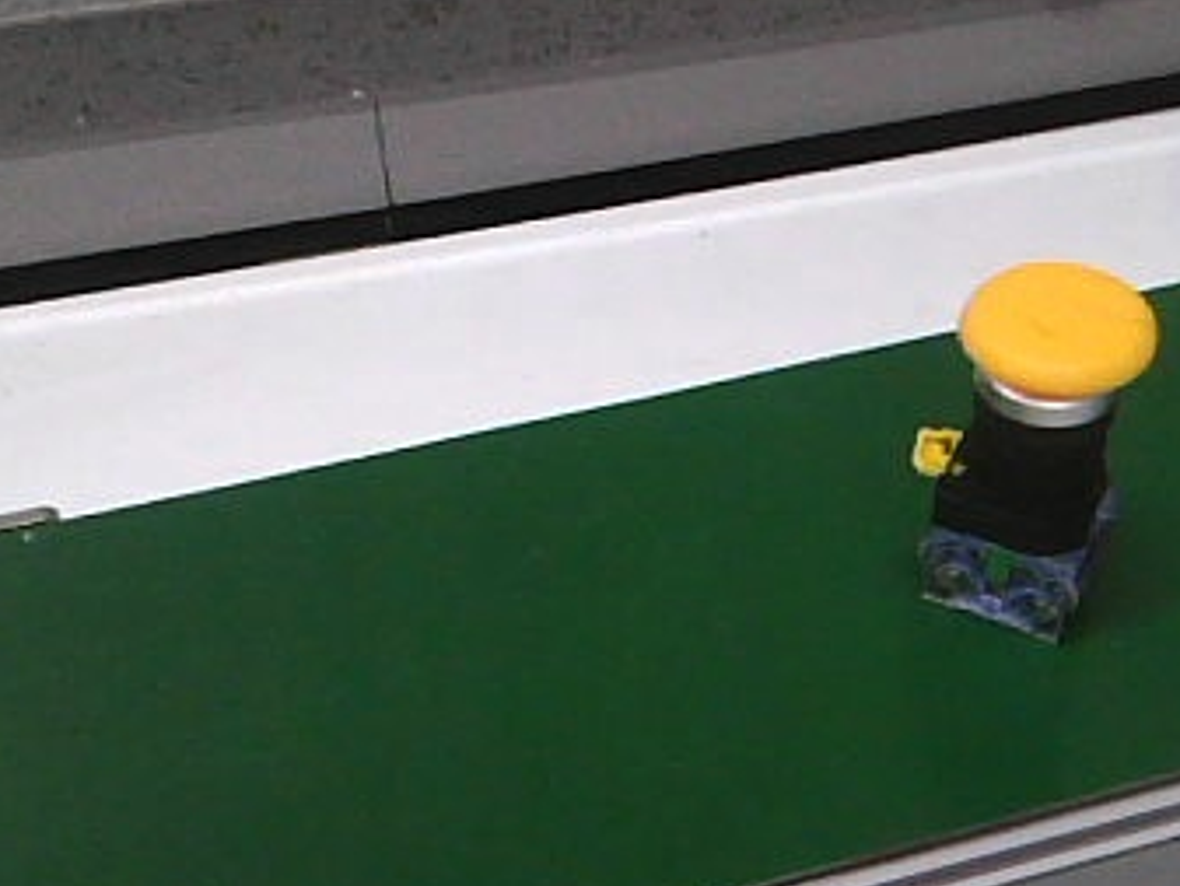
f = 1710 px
Question: How far away does the yellow button sit from the point where this was shot? Use inches. Roughly is fine.
Answer: ~13 inches.

Question: Check whether the width of the yellow button is under 0.8 inches.
Answer: No.

